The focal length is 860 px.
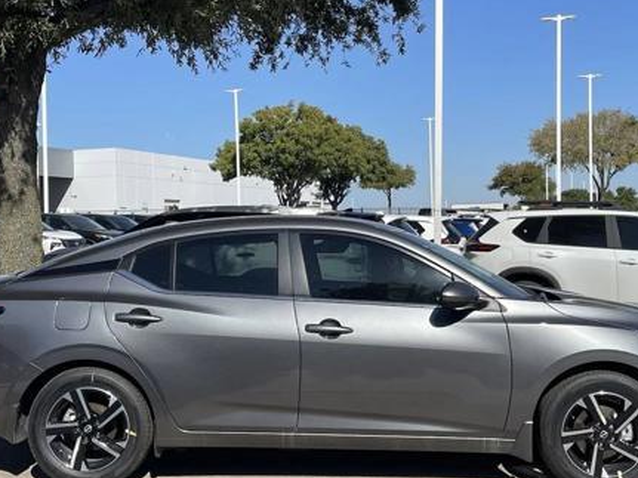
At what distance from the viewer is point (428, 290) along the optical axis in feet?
16.6

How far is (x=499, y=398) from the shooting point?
489 centimetres

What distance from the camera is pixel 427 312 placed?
196 inches

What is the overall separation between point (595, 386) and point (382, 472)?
1.44 m

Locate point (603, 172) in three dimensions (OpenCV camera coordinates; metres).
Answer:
(17.69, -4.14, 52.84)

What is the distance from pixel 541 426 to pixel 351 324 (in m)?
1.24

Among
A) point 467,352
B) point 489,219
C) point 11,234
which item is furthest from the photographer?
point 489,219

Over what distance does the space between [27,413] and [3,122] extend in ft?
16.1

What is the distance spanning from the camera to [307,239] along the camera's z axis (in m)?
5.20

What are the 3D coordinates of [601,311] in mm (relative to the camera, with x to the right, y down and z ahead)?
(1686, 433, 5079)

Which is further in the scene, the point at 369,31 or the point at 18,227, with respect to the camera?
the point at 369,31

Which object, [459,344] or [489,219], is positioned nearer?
[459,344]

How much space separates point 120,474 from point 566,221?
7234mm

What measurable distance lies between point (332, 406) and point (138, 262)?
4.84 feet

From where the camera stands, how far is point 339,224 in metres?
5.23

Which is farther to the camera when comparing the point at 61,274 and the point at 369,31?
the point at 369,31

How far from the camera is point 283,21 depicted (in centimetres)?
1008

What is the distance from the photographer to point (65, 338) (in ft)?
16.6

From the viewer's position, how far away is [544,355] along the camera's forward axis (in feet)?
16.0

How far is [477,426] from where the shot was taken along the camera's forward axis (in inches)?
194

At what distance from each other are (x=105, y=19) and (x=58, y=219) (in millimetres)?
18668

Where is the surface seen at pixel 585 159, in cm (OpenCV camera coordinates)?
(1645, -493, 5242)

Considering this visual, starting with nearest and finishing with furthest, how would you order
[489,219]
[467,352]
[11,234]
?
1. [467,352]
2. [11,234]
3. [489,219]
